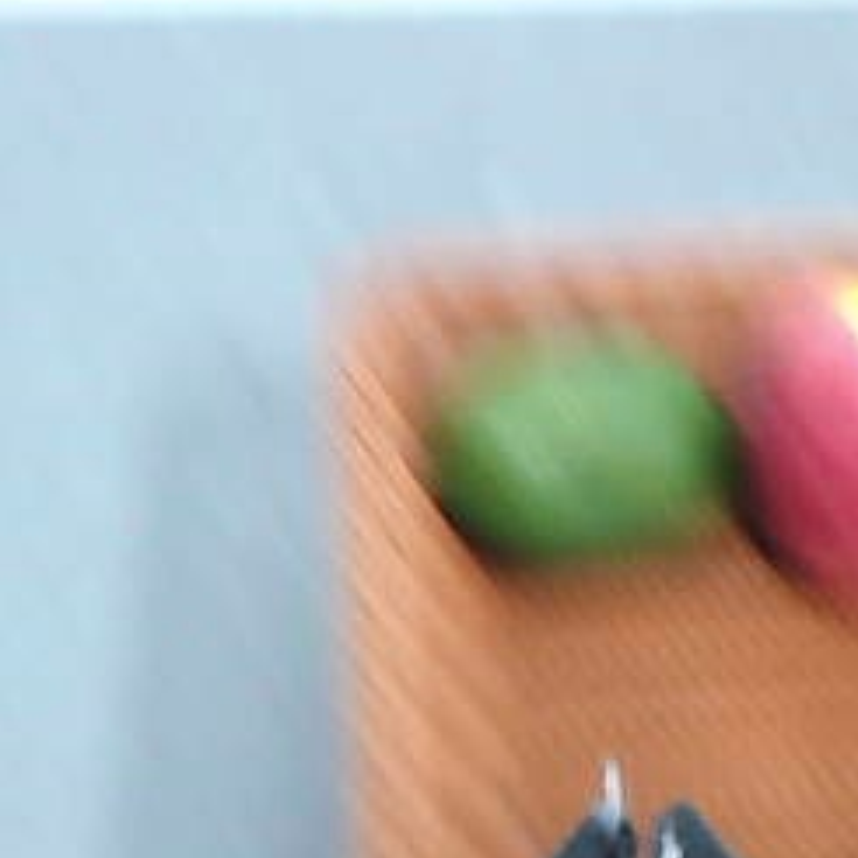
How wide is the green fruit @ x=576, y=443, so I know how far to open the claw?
About 7.6 cm.
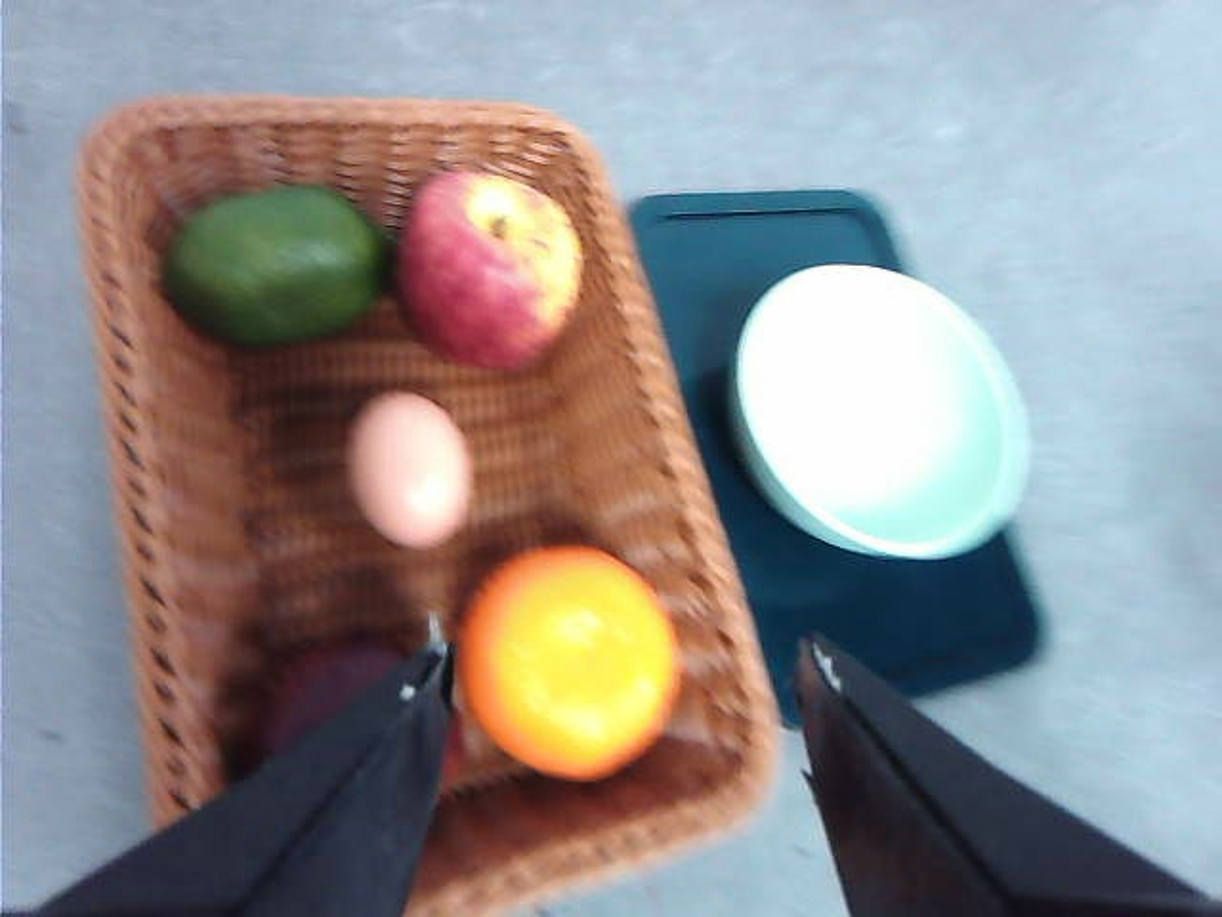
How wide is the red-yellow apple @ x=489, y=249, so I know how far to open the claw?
About 6.9 cm.
